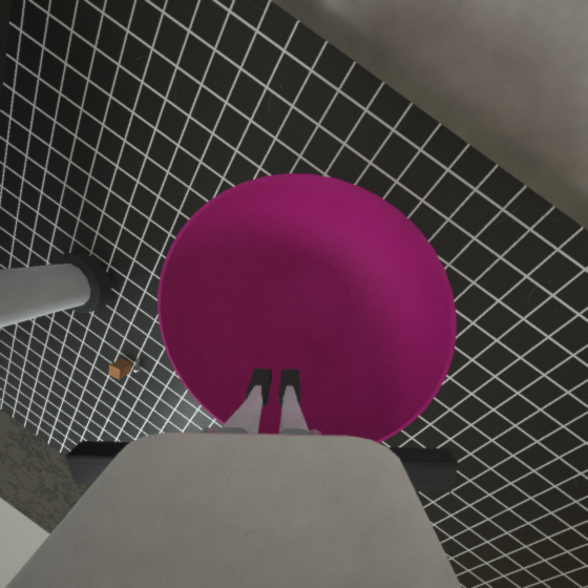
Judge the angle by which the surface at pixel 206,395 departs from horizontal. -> Around 86°.
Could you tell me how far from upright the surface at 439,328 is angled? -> Around 7°.
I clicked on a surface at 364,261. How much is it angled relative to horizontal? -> Around 49°.
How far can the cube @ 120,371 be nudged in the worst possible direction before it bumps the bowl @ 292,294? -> Around 214 mm.
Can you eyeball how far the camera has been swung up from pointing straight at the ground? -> Around 18°.
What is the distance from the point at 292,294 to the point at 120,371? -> Around 311 mm.
